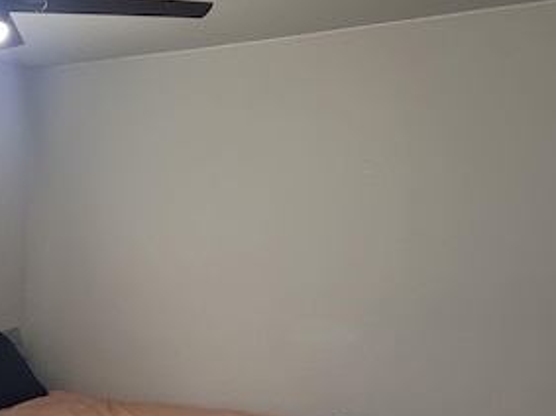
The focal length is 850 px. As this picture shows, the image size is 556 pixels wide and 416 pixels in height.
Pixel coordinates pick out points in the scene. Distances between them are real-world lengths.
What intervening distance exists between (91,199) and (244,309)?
1054 mm

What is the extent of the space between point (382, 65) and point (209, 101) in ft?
2.82

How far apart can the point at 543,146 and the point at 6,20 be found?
86.0 inches

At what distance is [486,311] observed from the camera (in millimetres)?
3532

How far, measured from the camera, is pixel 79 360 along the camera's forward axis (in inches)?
174

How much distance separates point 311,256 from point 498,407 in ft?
3.13

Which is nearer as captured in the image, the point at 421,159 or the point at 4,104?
the point at 421,159

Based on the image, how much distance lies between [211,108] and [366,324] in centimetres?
124

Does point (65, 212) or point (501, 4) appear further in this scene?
point (65, 212)

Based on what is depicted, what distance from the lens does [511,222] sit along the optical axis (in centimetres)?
350

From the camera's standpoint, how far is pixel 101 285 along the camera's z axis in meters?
4.37

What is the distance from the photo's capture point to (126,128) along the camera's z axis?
430cm

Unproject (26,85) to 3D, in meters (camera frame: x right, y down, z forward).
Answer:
(-1.39, -0.68, 4.56)

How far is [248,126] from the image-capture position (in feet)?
13.1

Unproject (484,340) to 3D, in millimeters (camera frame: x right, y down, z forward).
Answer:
(792, 516, 3534)

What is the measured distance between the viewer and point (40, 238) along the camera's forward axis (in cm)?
455

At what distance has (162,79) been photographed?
13.8ft

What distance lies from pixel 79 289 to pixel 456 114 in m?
2.11

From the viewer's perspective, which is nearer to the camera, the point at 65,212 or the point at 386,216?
the point at 386,216

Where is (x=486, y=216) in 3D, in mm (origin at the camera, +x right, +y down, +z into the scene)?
(807, 31, 3539)

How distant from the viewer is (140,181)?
4273 millimetres
